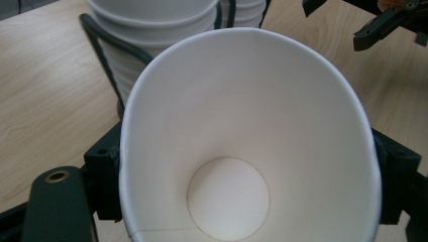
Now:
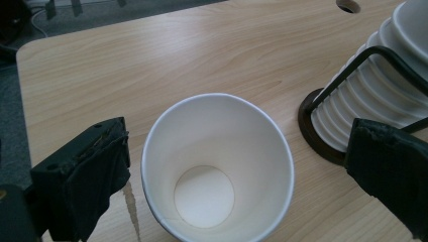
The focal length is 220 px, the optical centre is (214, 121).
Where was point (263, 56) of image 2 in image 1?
[78, 59]
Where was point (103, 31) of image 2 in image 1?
out of view
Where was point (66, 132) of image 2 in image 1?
out of view
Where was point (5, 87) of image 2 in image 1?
out of view
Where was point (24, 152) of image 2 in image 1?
out of view
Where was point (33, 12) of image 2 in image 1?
out of view
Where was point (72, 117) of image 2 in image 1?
out of view
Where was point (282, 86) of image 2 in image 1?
[100, 84]
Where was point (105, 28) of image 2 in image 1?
out of view
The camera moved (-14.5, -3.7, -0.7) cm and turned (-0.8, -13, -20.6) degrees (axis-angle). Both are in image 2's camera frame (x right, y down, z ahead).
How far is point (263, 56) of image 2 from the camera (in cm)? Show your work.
Match in image 1: (78, 59)
Lens distortion: small
Without the rotation = (78, 59) rotated by (0.8, 13, 20.6) degrees = (165, 30)
Disparity in x = 165 - 263 = -98 px
Pixels from centre = 165 - 214 = -49 px
Depth = (focal length * move right - pixels from centre * move ahead) / disparity = (220 * (-14.5) - (-49) * (-0.7)) / (-98) = (-3190 - 34.3) / (-98) = -3224.3 / (-98) = 32.9 cm
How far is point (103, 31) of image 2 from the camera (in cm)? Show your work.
Match in image 1: out of view, so can't triangulate
Depth ≈ 31.2 cm
